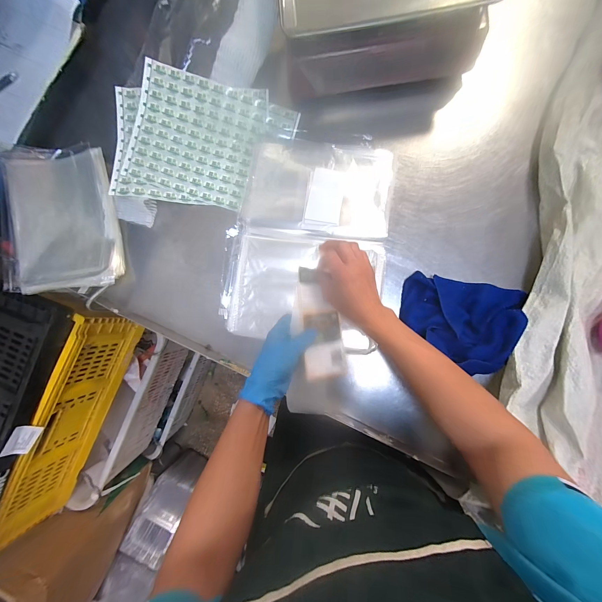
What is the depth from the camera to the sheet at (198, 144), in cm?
49.4
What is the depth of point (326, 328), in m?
0.41
